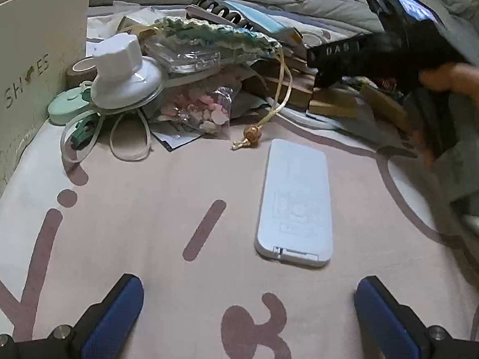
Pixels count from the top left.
**Before I do anything, I need to know how wide the flat white rounded-rectangle remote at (295, 202) is.**
4.0 centimeters

